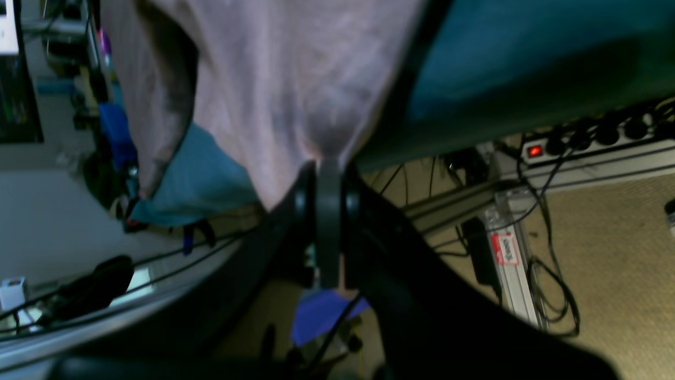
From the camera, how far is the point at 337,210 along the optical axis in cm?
8.9

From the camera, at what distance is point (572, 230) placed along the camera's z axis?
718 mm

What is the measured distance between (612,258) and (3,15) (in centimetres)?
141.1

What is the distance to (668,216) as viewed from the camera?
58.0 centimetres

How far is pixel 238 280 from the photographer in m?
0.06

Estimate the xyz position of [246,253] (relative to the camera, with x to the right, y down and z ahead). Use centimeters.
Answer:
(-2.1, 1.5, 7.1)

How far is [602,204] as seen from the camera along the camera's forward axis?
66.5 cm

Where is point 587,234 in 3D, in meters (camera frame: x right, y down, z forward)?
(0.577, 0.104, 0.698)

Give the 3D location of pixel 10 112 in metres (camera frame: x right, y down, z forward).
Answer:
(-0.759, -0.180, 0.689)

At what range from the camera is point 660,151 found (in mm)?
531

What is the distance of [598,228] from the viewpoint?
67.9 centimetres

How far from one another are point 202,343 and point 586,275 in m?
0.92

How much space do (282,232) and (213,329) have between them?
3.0cm

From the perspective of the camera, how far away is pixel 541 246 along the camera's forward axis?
2.458 feet

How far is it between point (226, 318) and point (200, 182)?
0.23m

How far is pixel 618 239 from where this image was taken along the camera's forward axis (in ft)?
2.15

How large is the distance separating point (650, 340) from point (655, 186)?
1.123ft

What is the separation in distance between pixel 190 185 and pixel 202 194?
0.02 m
